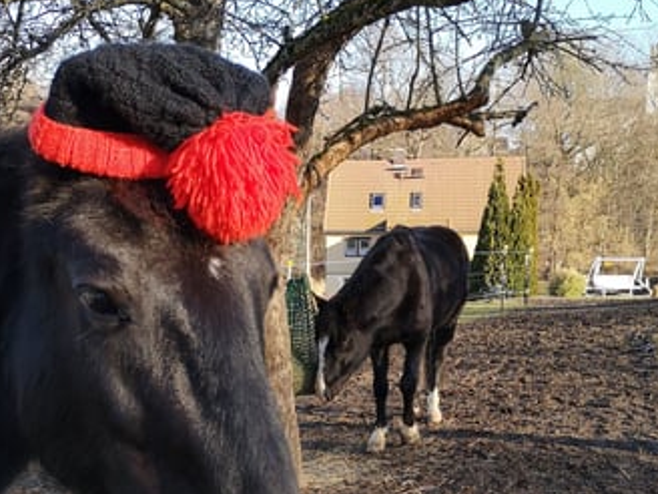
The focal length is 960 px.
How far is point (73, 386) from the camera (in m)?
1.224
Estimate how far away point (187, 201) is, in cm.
118.1
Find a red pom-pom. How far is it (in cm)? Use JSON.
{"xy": [235, 175], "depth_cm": 116.7}
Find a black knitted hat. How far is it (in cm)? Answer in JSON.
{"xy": [173, 131], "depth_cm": 120.7}
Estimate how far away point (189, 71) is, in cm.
123.2
